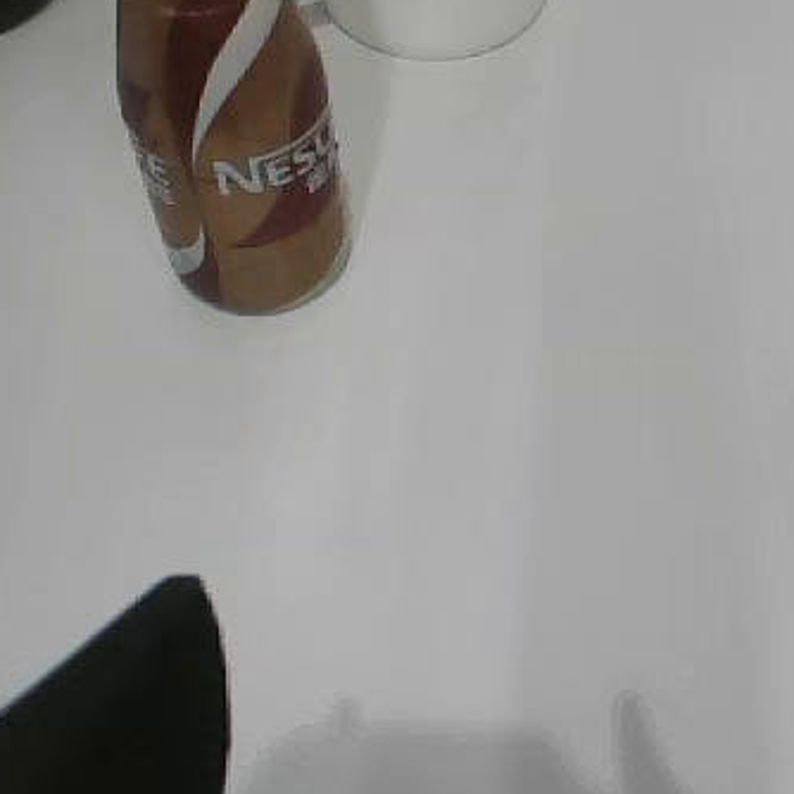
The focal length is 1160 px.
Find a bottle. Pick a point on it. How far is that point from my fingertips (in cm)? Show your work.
Where the fingertips would meet: pixel (536, 662), depth ≈ 12.1 cm
Bottle: pixel (222, 74), depth ≈ 29.2 cm
Forward = object depth - fingertip depth = 29.2 - 12.1 = 17.1 cm
Right of the fingertips ≈ -8.0 cm
Down from the fingertips ≈ -11.1 cm
Straight-line distance = √(forward² + right² + down²) = √(17.1² + (-8.0)² + (-11.1)²) = 21.9 cm
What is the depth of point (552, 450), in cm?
32.9
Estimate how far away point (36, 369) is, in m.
0.34
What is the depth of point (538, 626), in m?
0.30
